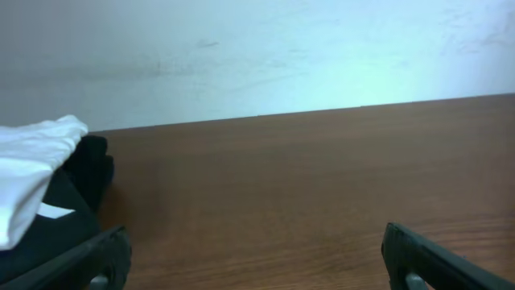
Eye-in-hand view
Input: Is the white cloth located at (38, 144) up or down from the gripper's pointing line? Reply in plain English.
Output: In gripper coordinates, the vertical direction toward the white cloth located at (38, 144) is down.
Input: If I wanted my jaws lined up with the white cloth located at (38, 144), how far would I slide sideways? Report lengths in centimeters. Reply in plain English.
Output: Measured left/right from the fingertips, the white cloth located at (38, 144) sits 25.4 centimetres to the left.
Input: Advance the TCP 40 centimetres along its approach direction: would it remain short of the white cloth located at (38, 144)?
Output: no
